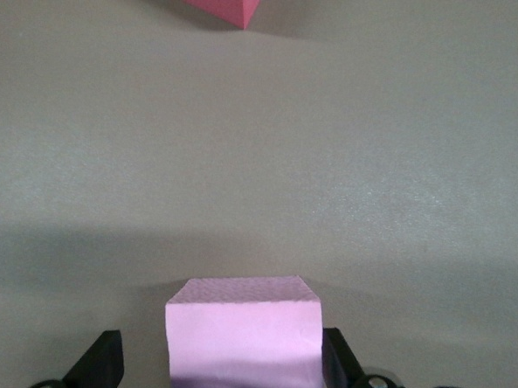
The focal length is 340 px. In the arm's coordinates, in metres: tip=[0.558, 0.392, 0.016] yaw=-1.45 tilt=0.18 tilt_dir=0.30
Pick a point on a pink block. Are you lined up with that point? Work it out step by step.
Pink block: pixel (243, 345)
Going straight down, the gripper lands at: (222, 334)
Offset right in the image ≈ 0.012 m
Offset up in the image ≈ 0.009 m, ignoring height (the point only appears below the landing spot because of the viewpoint)
Image right, in the arm's axes = (cos(yaw), sin(yaw)) = (cos(-1.45), sin(-1.45)) = (0.121, -0.993)
Image up, in the arm's axes = (-sin(yaw), cos(yaw)) = (0.993, 0.121)
Move = offset right · image right + offset up · image up = 0.012 · (0.121, -0.993) + 0.009 · (0.993, 0.121) = (0.010, -0.011) m
Goal = tip + move = (0.558, 0.392) + (0.010, -0.011) = (0.568, 0.381) m
Length of the move = √(0.010² + (-0.011)²) = 0.015 m
Lined up (within 0.02 m)? 0.015 < 0.02, so yes
